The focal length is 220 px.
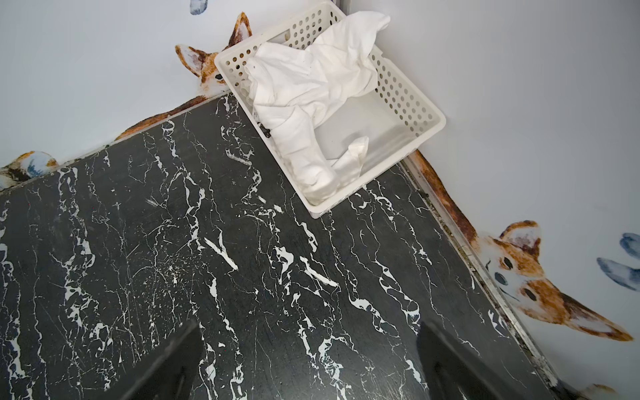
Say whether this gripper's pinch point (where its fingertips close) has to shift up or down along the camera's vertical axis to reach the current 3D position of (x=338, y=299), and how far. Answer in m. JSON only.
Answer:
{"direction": "down", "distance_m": 0.092}

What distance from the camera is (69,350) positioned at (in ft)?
1.156

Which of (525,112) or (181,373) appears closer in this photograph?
(181,373)

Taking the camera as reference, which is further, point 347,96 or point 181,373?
point 347,96

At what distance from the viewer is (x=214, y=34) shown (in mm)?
411

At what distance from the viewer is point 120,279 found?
38.1 cm

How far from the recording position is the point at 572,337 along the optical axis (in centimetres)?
29.8

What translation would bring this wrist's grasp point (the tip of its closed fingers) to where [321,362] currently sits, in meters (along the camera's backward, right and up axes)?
(-0.236, 0.017, -0.170)

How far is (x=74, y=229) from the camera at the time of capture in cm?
41.1

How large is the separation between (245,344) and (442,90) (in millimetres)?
464

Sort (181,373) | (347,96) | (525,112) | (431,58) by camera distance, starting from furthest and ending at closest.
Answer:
(347,96) → (431,58) → (525,112) → (181,373)

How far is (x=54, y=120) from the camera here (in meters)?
0.402

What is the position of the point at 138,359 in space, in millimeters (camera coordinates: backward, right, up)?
(-342, -263, -224)

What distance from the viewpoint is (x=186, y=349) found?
0.075m

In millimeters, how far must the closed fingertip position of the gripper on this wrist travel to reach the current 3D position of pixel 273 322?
289

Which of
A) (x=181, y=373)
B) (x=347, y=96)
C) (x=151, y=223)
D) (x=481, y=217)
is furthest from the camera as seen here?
(x=347, y=96)

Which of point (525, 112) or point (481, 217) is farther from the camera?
point (481, 217)

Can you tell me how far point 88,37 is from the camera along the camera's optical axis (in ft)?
1.102

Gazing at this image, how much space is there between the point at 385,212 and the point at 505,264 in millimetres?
196

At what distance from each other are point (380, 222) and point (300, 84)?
0.275m

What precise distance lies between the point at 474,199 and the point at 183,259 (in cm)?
49.0

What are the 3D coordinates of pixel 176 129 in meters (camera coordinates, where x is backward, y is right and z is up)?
(-0.464, -0.277, 0.142)

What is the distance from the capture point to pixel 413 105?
1.216ft

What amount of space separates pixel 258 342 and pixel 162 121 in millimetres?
453

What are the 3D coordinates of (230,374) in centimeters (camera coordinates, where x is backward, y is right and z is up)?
(-33.2, -11.9, -23.8)

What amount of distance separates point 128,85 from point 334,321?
1.745 ft

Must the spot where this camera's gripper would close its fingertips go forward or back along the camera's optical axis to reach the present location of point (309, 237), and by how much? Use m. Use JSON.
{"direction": "forward", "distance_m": 0.289}
